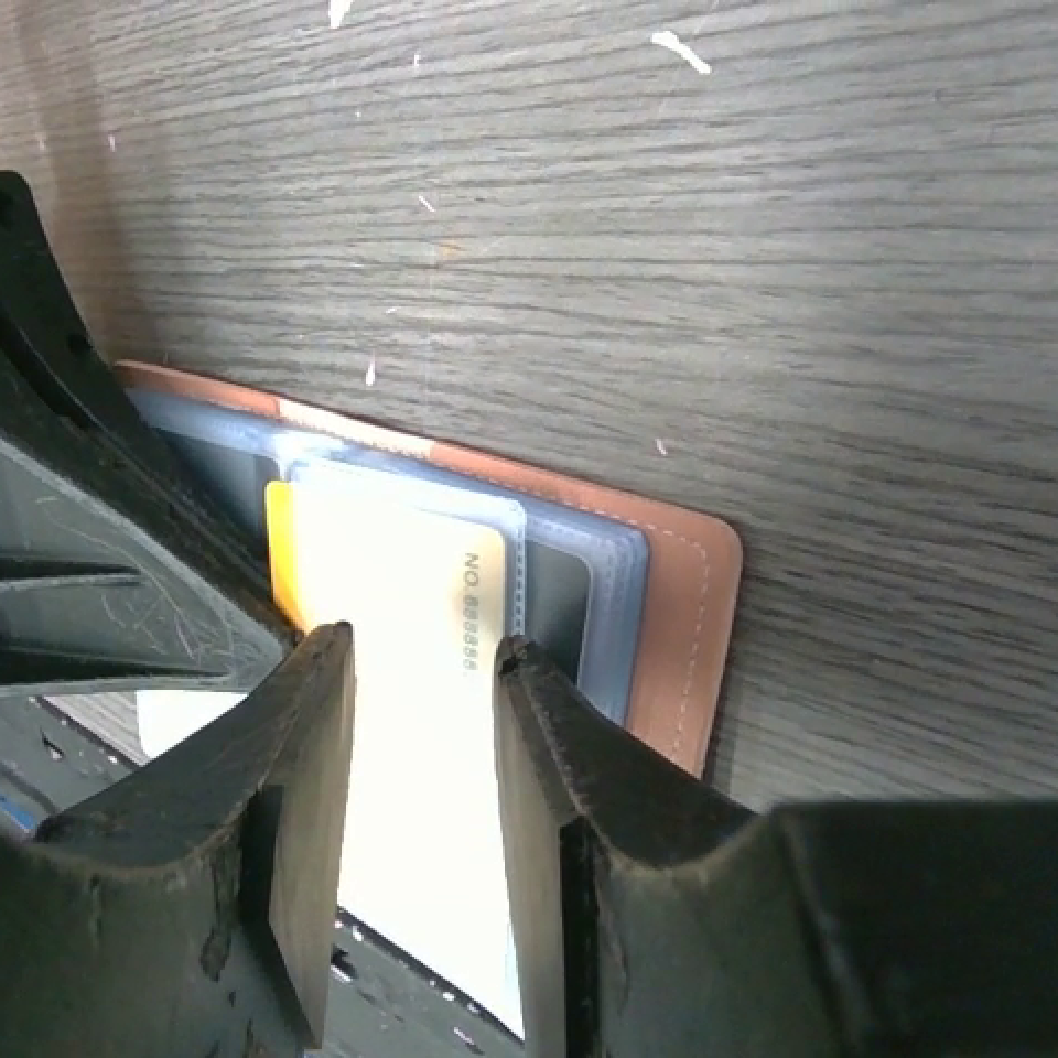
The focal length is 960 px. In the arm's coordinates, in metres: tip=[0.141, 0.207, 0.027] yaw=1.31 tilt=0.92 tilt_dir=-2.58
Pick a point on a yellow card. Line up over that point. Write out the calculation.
Yellow card: at (384, 567)
Going straight down, the gripper lands at: (472, 634)
Gap right in the picture ≈ -0.020 m
Gap up in the picture ≈ 0.007 m
Picture right, in the arm's axes = (cos(yaw), sin(yaw)) = (cos(1.31), sin(1.31)) = (0.258, 0.966)
Picture up, in the arm's axes = (-sin(yaw), cos(yaw)) = (-0.966, 0.258)
Move = gap right × picture right + gap up × picture up = -0.020 × (0.258, 0.966) + 0.007 × (-0.966, 0.258) = (-0.012, -0.018) m
New position = tip + move = (0.141, 0.207) + (-0.012, -0.018) = (0.129, 0.189) m
Distance to move = √((-0.012)² + (-0.018)²) = 0.022 m
Already lined up (within 0.02 m)? 0.022 ≥ 0.02, so no
